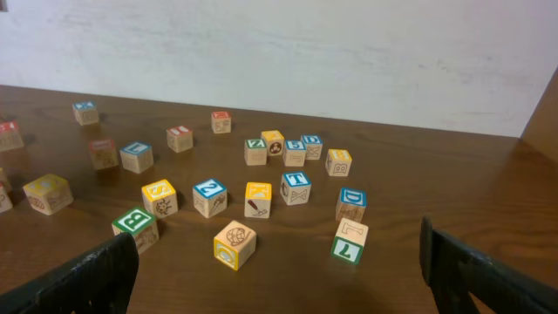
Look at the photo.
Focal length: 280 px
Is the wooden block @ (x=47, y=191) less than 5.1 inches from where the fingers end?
no
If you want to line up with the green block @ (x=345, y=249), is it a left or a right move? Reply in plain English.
In this image, the green block @ (x=345, y=249) sits on the gripper's right.
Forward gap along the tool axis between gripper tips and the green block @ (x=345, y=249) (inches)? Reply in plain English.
The axial distance from the jaws to the green block @ (x=345, y=249) is 6.1 inches.
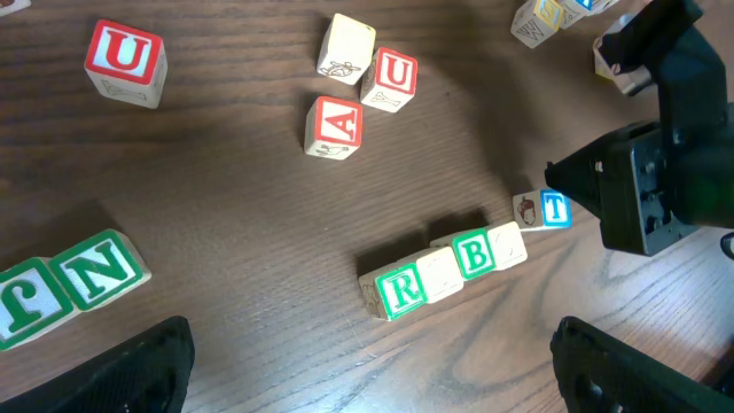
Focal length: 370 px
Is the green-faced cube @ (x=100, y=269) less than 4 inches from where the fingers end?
no
